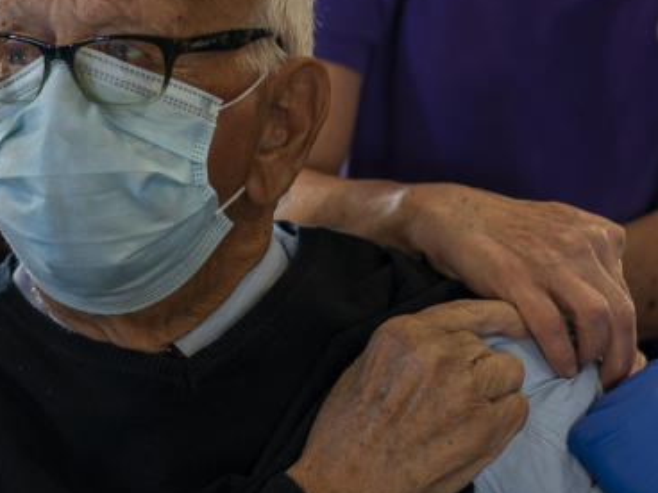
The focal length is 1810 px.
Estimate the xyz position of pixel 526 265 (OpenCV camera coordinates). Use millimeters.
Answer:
(156, 15, 1424)

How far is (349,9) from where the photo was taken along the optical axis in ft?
5.27

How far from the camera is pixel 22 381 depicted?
4.49ft

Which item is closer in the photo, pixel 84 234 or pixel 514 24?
pixel 84 234

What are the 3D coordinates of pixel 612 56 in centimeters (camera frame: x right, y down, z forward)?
(26, -17, 163)

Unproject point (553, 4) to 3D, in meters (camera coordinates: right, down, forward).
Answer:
(0.20, -0.22, 1.62)

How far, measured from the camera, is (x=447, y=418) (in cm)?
132

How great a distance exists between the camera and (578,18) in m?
1.62

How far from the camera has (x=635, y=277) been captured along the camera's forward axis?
1.59m

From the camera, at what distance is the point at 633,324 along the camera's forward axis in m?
1.44

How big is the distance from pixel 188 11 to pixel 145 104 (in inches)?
3.1

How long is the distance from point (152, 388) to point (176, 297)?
0.26ft

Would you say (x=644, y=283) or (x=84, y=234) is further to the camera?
(x=644, y=283)

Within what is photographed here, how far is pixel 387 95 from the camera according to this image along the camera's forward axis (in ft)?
5.50

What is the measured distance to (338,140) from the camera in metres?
1.63

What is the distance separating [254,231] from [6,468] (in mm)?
276

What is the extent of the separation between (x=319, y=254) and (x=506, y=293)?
0.16m

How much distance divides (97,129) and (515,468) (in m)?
0.41

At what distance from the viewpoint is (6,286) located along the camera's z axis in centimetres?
145

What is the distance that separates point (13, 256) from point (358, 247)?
0.28 metres
